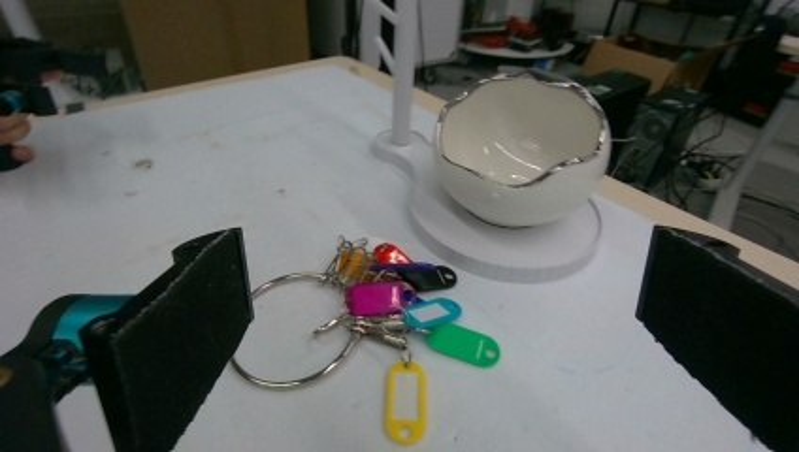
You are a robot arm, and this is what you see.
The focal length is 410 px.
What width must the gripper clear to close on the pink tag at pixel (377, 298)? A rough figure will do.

Approximately 2 centimeters

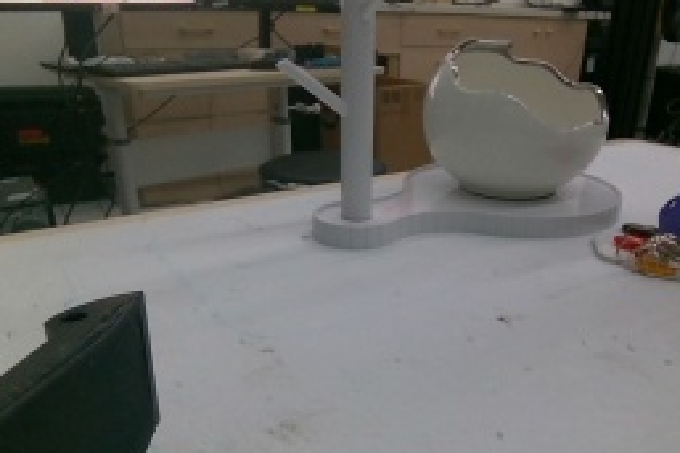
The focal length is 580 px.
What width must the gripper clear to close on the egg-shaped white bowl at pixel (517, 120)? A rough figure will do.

Approximately 12 centimeters

